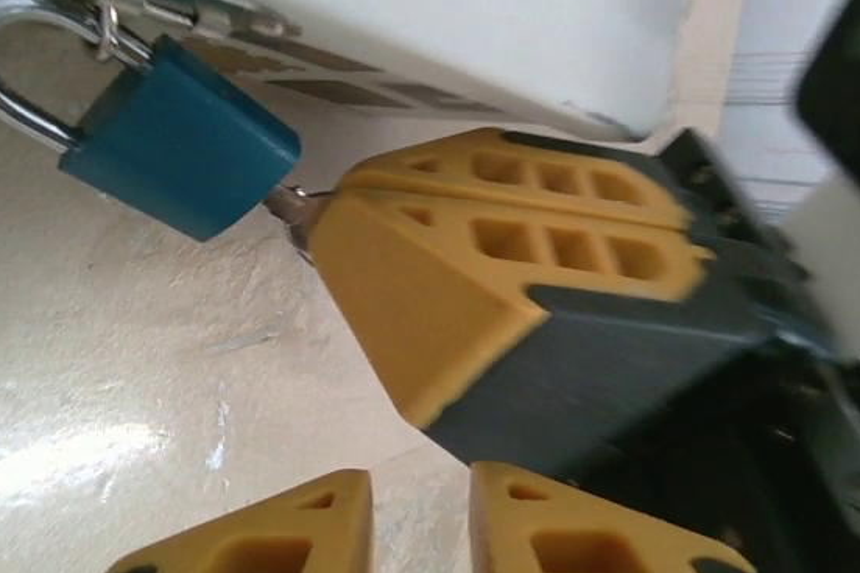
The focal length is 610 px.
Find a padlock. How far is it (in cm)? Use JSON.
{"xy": [173, 140], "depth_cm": 8.5}
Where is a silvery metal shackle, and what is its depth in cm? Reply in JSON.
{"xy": [7, 5], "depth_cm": 7.6}
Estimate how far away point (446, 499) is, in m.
0.271
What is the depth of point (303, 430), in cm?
18.9
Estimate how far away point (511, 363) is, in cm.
9.3
